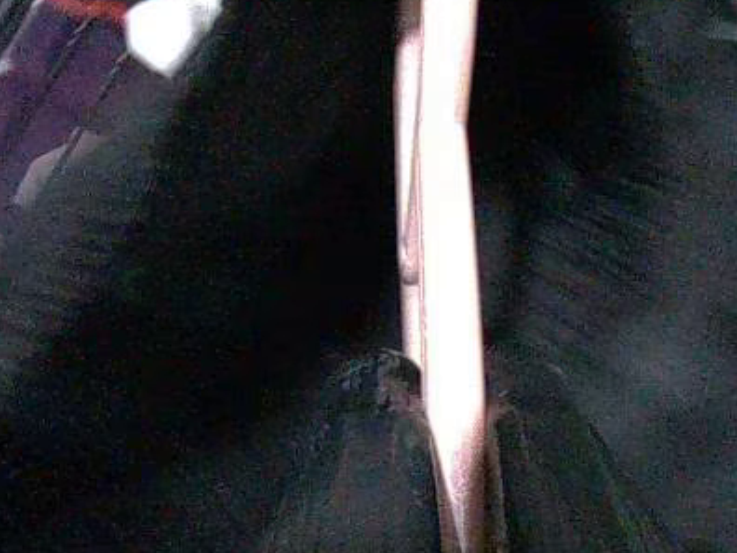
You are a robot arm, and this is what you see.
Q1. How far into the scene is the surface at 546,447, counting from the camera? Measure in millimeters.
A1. Around 67 mm.

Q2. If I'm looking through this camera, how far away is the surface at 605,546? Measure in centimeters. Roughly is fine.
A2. Around 6 cm.

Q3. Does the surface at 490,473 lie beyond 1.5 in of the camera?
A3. Yes.

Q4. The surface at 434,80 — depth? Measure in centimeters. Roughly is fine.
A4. Around 10 cm.

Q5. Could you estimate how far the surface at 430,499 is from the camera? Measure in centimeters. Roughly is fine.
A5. Around 7 cm.

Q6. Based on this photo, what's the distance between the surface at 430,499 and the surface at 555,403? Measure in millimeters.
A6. Around 17 mm.

